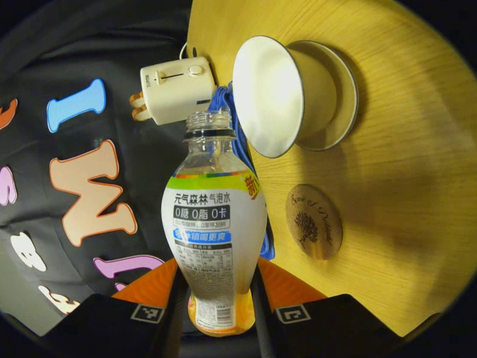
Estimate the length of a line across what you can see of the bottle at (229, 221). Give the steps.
Actual size ≈ 5.1 cm
Edges: (163, 227), (266, 219)
Apparent size = √((266 − 163)² + (227 − 219)²) = 103 px
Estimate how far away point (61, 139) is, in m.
0.55
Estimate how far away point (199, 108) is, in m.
0.40
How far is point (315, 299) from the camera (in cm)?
6.7
